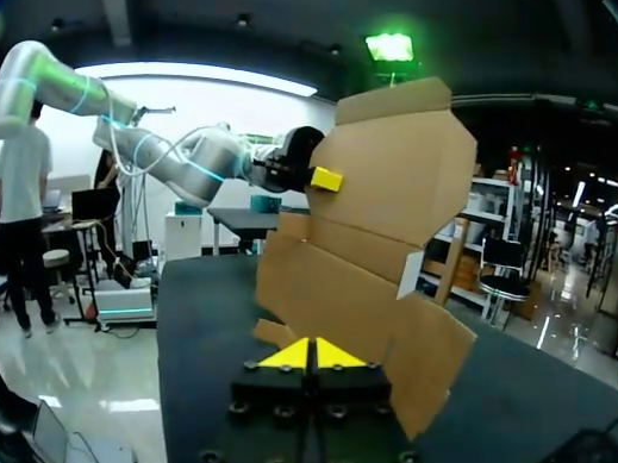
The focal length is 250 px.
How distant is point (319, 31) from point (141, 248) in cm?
324.2

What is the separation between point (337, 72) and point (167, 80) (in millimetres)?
2554

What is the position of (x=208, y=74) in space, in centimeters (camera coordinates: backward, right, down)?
(-250.1, -124.6, -199.2)

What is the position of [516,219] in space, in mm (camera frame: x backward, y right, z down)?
(-2006, 2233, -162)

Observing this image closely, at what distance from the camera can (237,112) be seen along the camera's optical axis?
9.826ft

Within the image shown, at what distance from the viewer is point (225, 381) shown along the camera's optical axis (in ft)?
0.924

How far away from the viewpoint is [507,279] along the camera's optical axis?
123.3cm

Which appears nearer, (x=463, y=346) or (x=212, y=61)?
(x=463, y=346)

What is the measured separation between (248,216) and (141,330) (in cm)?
122.9

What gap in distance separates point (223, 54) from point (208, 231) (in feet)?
8.074

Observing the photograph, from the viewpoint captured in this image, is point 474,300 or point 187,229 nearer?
point 474,300

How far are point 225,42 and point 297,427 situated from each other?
12.433 feet

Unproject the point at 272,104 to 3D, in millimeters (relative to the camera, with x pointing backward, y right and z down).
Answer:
(-3218, -524, -1829)

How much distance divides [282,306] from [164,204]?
2.923 meters

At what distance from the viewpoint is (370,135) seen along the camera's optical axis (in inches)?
11.15

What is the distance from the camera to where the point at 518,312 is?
2.077m

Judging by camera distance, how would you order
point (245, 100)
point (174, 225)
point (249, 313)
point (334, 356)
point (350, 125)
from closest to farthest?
1. point (334, 356)
2. point (350, 125)
3. point (249, 313)
4. point (174, 225)
5. point (245, 100)

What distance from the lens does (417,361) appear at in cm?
17.9

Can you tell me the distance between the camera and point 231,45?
2.588 metres

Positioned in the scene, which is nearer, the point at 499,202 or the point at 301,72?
the point at 499,202

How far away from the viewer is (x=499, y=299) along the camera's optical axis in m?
1.176

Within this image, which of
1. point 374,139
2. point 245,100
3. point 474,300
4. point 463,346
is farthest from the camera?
point 245,100

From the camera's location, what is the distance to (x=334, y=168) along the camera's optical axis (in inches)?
13.24
